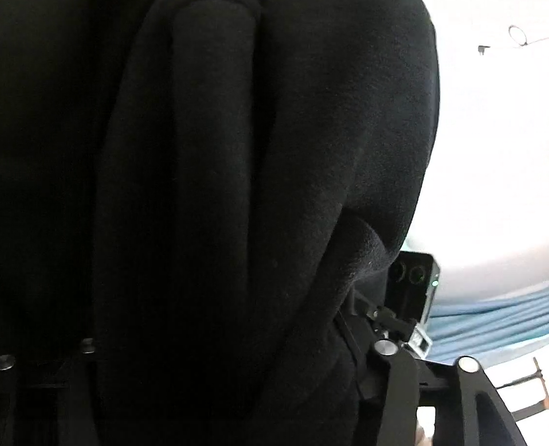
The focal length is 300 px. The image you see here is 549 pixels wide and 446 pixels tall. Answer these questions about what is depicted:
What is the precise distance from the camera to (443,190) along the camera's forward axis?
147.2cm

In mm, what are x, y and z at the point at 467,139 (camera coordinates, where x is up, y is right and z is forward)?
(411, 1006, 1282)

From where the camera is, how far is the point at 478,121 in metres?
1.215

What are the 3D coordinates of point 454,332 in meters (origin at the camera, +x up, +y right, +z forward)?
(-0.713, 1.222, 1.665)

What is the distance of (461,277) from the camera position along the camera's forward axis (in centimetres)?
176.2

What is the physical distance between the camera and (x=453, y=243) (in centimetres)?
163.9

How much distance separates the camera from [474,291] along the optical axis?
1810mm

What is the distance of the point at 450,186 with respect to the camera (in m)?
1.446

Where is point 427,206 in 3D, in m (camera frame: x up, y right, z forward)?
(0.089, 0.864, 1.545)

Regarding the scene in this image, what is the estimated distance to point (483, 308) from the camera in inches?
66.46

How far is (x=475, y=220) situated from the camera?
152.3cm

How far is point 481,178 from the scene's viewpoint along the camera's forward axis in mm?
1378
